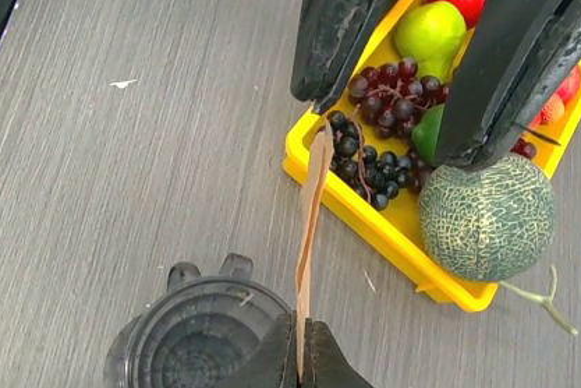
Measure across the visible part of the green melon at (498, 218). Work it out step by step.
Real span ≈ 11.1 cm
Endpoints: (422, 232), (555, 209)
Span in pixels = sqrt((555 - 422)^2 + (232 - 209)^2) = 135 px
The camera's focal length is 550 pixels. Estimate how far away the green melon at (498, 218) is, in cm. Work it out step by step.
Distance from the camera = focal length * real span / span in pixels = 550 * 11.1 / 135 = 45.2 cm
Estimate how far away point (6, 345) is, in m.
0.406
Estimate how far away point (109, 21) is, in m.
0.489
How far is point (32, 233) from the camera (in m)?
0.429
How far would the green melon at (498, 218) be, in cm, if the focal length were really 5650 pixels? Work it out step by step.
Distance from the camera = focal length * real span / span in pixels = 5650 * 11.1 / 135 = 464.6 cm
